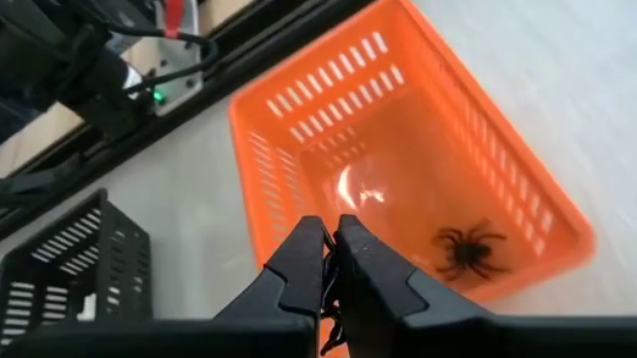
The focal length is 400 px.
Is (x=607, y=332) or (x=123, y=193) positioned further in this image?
(x=123, y=193)

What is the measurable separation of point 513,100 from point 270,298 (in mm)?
192

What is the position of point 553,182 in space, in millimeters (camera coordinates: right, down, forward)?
(74, 1, 129)

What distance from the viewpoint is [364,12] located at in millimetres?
206

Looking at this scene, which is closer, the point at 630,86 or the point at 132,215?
the point at 630,86

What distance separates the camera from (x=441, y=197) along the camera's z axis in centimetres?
20.0

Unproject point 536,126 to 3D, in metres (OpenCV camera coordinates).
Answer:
(0.106, -0.026, 0.199)

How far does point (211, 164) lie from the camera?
302 mm

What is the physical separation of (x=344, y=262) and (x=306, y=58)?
0.15 meters

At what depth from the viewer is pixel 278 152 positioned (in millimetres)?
239

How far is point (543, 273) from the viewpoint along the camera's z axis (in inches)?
4.75

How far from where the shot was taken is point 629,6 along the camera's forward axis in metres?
0.20

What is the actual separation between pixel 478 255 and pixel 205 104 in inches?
9.68

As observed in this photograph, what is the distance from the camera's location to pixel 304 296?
0.07 metres

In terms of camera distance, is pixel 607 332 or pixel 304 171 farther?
pixel 304 171

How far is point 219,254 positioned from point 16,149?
0.42m

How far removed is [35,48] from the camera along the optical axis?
253mm

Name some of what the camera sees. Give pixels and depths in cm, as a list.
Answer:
- black spider (469, 248): 18.2 cm
- orange tray (399, 175): 21.7 cm
